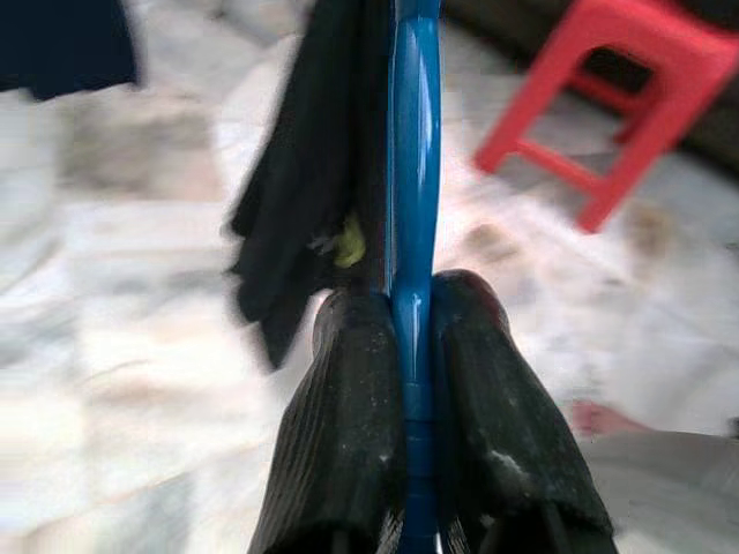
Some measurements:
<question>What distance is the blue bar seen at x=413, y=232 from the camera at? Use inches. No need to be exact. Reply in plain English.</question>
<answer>The camera's distance to the blue bar seen at x=413, y=232 comes out to 3 inches.</answer>
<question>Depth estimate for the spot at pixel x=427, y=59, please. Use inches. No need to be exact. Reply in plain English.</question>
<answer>The spot at pixel x=427, y=59 lies at roughly 3 inches from the camera.</answer>
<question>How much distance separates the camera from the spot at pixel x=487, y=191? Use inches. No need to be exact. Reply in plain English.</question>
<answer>The distance from the camera to the spot at pixel x=487, y=191 is 43 inches.</answer>
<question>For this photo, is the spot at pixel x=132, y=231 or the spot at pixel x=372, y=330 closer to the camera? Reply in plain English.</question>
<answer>Weighing the spot at pixel x=132, y=231 against the spot at pixel x=372, y=330 for camera distance, the nearer is the spot at pixel x=372, y=330.</answer>
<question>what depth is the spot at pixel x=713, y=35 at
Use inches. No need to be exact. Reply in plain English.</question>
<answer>In this image, the depth of the spot at pixel x=713, y=35 is roughly 32 inches.</answer>
